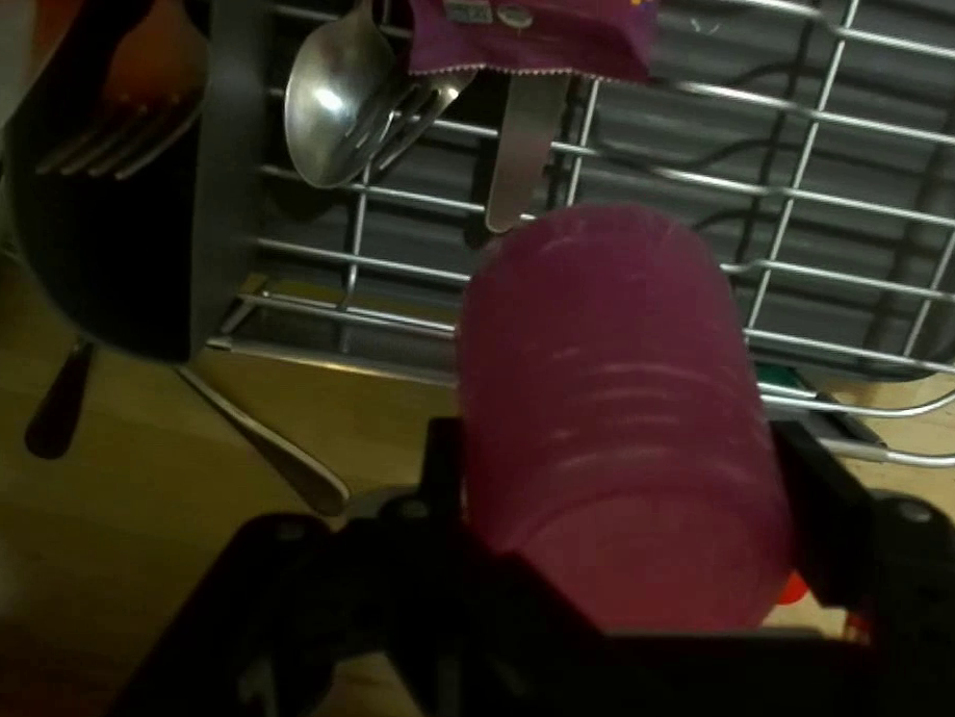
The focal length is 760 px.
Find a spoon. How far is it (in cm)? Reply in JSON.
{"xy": [344, 55], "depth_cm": 29.0}
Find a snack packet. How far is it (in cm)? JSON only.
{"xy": [585, 37], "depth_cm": 25.4}
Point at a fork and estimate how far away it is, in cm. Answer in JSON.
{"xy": [146, 116], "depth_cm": 20.9}
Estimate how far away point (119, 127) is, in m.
0.211
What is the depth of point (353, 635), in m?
0.117
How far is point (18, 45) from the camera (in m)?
0.189
